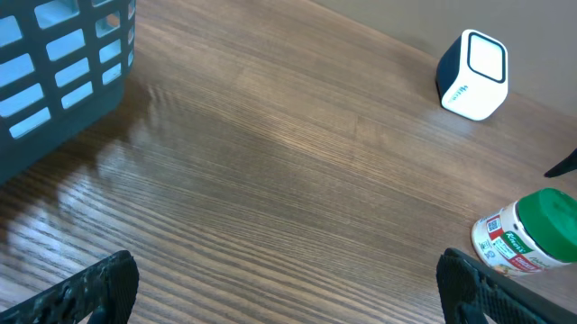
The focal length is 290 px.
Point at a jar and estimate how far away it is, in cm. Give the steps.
Position in the image: (524, 238)
Edge pixels: (519, 200), (537, 272)
Size in the image = √((537 − 519)² + (272 − 200)²) = 74 px
Physical size ≈ 6.8 cm
Depth = focal length × physical size ÷ size in the image = 290 × 6.8 ÷ 74 = 26.6 cm
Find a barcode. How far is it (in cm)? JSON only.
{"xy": [493, 225], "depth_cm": 30.1}
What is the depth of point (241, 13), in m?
0.450
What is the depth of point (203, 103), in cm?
31.7
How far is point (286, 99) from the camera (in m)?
0.365
